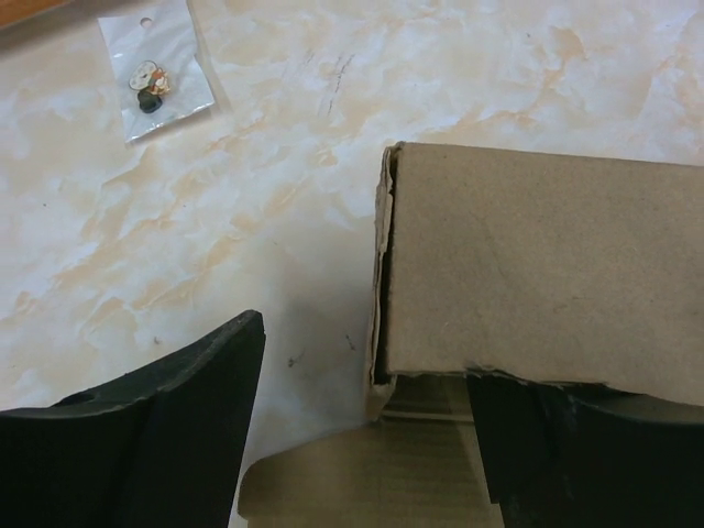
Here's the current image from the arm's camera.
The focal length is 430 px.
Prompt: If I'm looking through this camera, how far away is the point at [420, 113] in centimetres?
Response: About 19.9 cm.

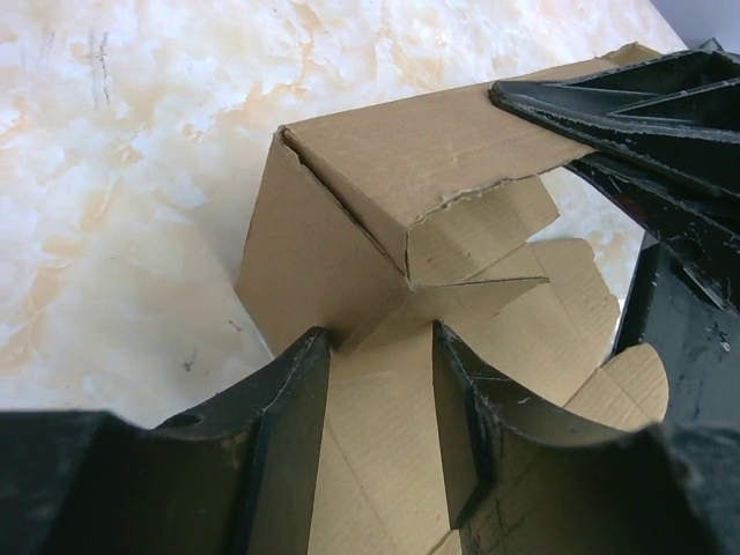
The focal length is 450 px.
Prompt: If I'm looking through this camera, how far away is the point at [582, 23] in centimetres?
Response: About 41.4 cm.

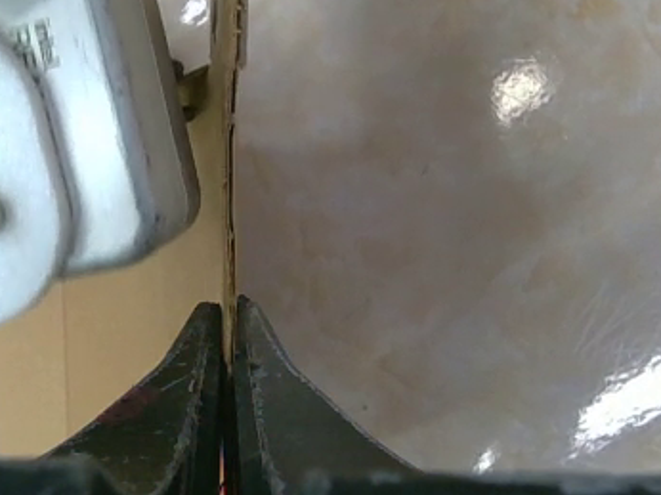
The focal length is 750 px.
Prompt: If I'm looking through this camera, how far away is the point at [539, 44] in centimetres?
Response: About 28.8 cm.

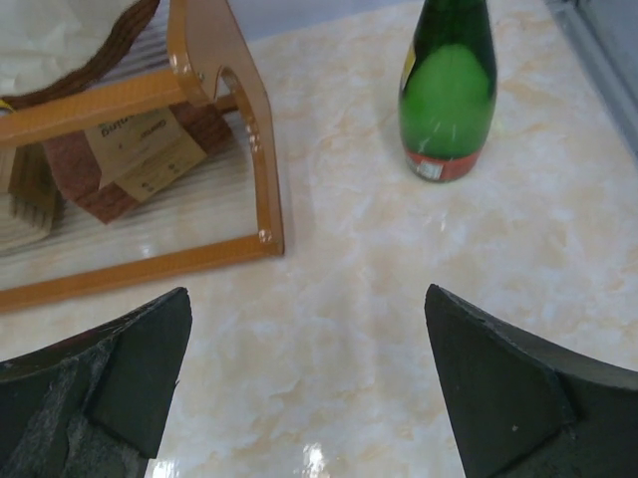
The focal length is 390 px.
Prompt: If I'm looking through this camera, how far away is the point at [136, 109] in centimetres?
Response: About 22.1 cm.

